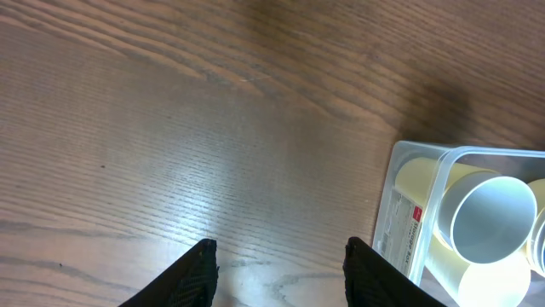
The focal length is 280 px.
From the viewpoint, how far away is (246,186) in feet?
0.99

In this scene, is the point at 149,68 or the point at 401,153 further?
the point at 401,153

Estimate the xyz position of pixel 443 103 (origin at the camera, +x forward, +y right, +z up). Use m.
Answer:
(0.309, 0.190, 0.057)

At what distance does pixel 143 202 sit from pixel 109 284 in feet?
0.35

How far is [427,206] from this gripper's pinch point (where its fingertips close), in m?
0.17

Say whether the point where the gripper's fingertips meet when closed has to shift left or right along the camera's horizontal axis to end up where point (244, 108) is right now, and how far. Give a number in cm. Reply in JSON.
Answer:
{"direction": "left", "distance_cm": 3.0}

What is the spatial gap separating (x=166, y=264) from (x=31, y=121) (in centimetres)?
19.7

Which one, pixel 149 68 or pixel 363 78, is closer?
pixel 149 68

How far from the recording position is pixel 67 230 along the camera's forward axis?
0.29 meters

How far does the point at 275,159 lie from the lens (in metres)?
0.30

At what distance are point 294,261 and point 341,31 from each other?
26.1 centimetres

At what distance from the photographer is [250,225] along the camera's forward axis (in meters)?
0.31

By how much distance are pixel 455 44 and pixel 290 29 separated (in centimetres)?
18.1

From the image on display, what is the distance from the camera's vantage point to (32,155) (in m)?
0.27

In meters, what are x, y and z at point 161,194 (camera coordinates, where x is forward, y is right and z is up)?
(0.292, -0.120, -0.043)

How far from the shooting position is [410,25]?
0.936 feet

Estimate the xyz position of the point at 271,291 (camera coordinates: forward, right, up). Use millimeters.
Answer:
(334, -4, -166)

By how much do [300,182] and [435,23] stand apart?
22.1 centimetres

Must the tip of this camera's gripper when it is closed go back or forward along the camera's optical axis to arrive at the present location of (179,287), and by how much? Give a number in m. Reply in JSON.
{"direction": "back", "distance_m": 0.032}

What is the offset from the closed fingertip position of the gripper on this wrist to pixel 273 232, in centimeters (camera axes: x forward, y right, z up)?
(22.3, 0.0, -5.6)

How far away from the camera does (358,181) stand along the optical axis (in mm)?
317

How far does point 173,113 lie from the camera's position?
0.905ft

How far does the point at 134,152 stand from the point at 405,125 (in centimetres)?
29.3

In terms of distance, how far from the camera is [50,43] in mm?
249

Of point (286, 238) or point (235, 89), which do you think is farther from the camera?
point (286, 238)
